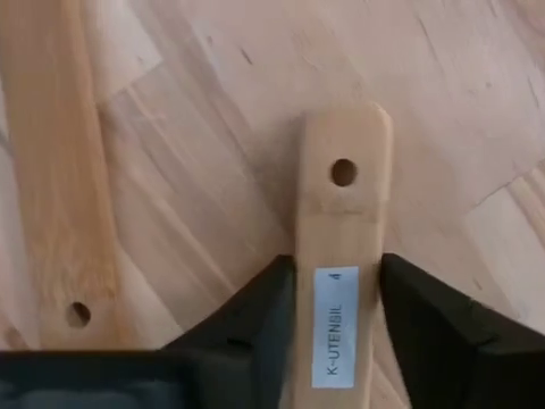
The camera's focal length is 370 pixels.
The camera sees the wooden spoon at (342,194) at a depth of 8.5 cm.
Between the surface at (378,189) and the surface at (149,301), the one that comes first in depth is the surface at (378,189).
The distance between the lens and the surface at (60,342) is 9.8 cm.
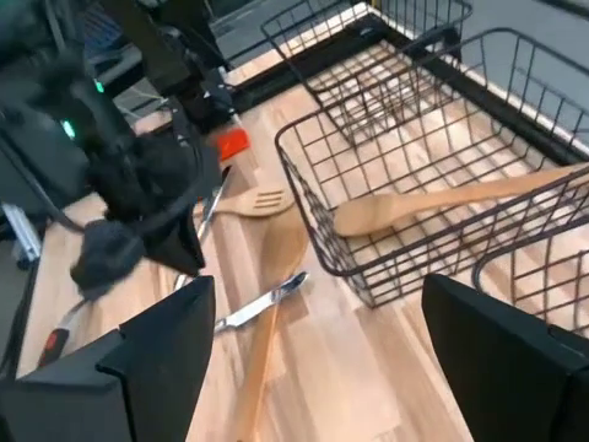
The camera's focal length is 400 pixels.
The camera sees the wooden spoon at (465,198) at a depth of 39.9 cm.
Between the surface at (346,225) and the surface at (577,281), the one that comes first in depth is the surface at (577,281).
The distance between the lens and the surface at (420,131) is 55.1 cm.
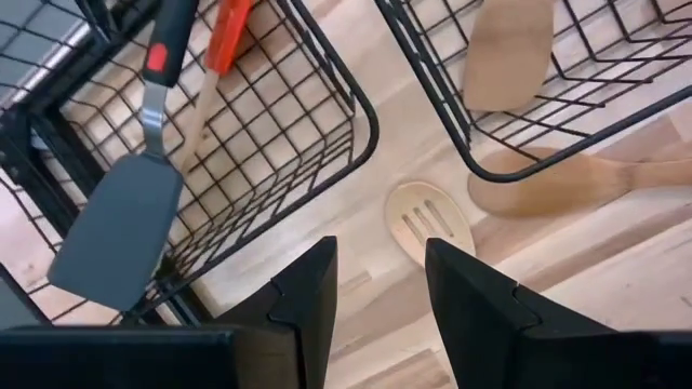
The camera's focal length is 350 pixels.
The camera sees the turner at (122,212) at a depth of 28.5 cm.
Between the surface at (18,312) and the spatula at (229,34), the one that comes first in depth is the spatula at (229,34).
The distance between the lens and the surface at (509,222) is 31.2 cm.
